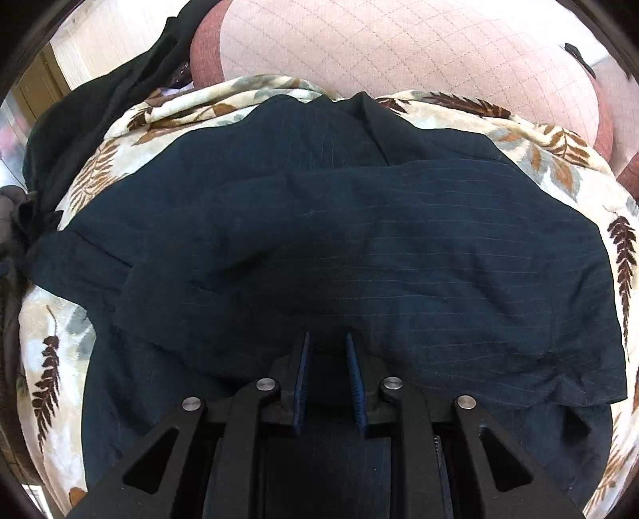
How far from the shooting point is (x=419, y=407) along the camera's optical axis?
65 millimetres

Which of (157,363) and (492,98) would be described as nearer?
(157,363)

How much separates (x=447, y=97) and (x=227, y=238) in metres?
0.303

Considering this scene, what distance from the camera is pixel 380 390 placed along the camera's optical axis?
0.075 meters

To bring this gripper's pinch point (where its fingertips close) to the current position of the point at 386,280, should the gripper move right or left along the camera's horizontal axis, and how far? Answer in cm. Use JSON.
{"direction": "right", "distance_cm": 3.2}

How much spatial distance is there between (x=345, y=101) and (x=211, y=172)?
6.15 inches

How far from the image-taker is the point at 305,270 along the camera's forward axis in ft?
0.433

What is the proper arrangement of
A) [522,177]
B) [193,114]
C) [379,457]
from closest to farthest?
[379,457] < [522,177] < [193,114]

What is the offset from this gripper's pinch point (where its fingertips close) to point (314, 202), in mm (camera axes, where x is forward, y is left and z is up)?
(13, 6, 77)

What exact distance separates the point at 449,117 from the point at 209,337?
31.7 centimetres

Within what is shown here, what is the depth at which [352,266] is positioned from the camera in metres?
0.128

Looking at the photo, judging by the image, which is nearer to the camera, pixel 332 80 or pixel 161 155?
pixel 161 155

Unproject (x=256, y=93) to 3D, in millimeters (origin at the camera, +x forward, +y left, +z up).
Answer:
(240, 83, 223)

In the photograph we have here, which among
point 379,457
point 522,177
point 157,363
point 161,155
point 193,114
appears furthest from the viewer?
point 193,114

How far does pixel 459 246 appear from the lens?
12.2 centimetres

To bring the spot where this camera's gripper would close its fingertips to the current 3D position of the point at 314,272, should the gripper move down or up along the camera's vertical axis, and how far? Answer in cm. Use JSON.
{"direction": "up", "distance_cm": 3.6}

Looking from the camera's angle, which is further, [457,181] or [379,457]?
[457,181]

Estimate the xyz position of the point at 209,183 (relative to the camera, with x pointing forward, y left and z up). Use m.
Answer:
(0.161, 0.085, 0.065)

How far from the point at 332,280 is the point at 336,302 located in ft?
0.039

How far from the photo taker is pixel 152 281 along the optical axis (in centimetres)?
12.9

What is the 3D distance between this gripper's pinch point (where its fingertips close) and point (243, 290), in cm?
5.2

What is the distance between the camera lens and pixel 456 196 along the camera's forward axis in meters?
0.134

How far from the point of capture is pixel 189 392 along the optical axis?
10.9cm

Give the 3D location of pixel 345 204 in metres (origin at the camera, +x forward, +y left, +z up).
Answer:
(0.140, -0.013, 0.039)

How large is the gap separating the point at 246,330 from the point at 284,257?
0.045m

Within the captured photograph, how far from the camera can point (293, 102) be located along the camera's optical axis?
18.7cm

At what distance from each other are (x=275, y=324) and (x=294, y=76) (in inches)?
12.39
